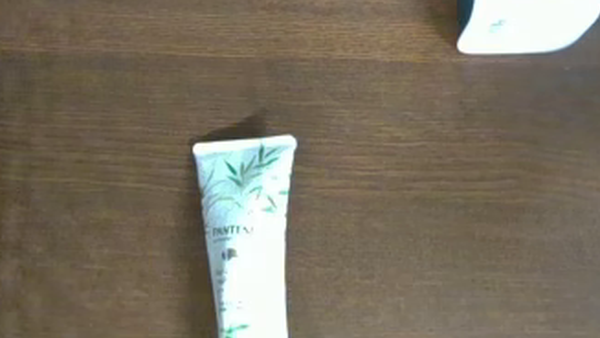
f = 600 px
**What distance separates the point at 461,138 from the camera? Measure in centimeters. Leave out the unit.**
45.6

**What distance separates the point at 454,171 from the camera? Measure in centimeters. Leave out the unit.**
45.1

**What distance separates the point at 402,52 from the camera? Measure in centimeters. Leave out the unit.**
46.3

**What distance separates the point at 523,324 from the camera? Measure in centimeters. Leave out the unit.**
43.7

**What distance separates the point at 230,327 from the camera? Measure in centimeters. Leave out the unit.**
37.7

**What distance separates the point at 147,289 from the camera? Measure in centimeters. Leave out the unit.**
42.1

